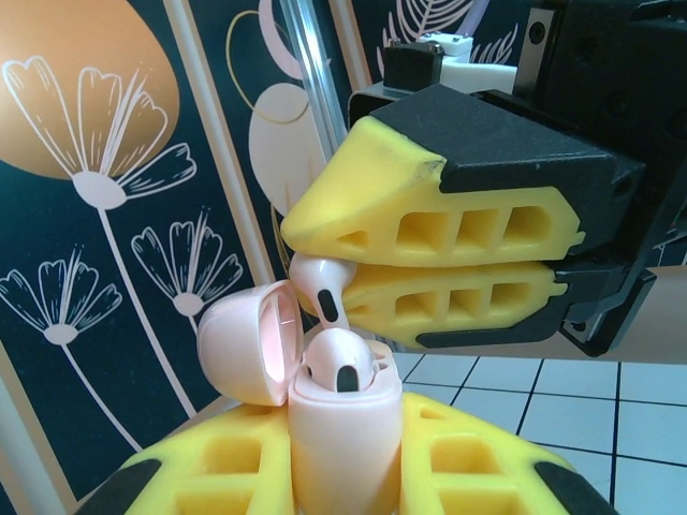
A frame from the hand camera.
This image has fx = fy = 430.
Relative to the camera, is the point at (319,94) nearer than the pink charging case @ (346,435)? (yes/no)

no

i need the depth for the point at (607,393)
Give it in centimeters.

53.4 cm

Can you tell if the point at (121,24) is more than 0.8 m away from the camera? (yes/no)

no

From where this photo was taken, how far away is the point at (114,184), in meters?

0.487 m

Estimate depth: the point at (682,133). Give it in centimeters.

8.9 cm

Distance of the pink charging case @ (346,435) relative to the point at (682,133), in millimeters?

93 mm

